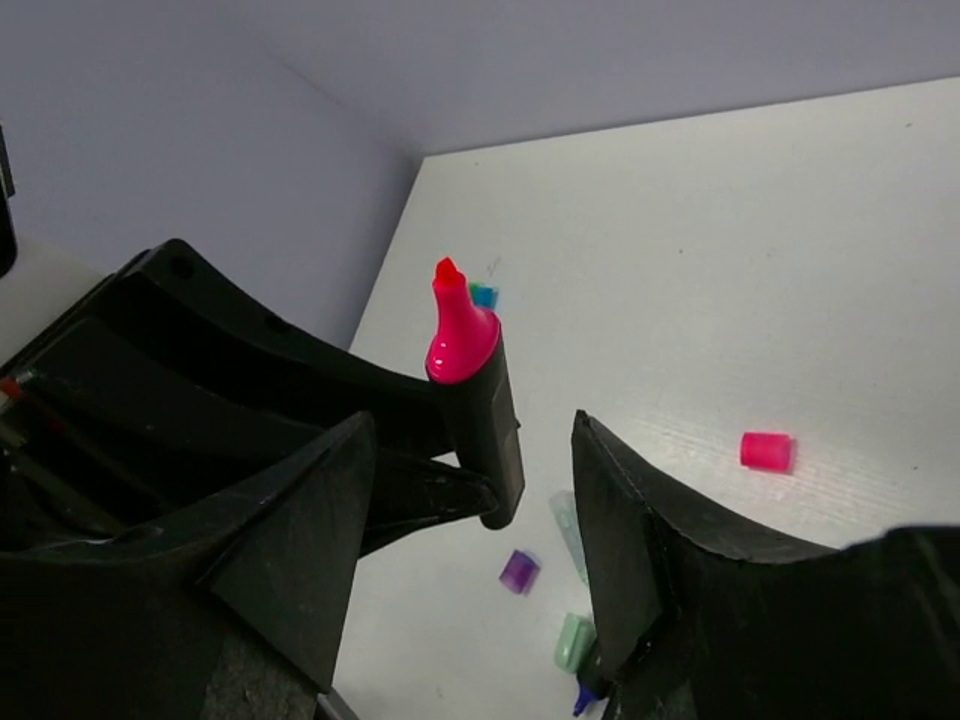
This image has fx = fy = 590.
Is the purple cap @ 518,576 still farther away than 3 in along the line the tool tip is pointing? (Y/N) Y
Relative to the gripper, how far over to the left or right is the purple cap @ 518,576? (in inches) Count right as positive. +1.1
How far ahead of your fingertips is the pink cap @ 765,450, counting only the way the gripper faces? (in inches) 5.5
Which direction, left or right, aligns the end effector with the pink cap @ 765,450? right
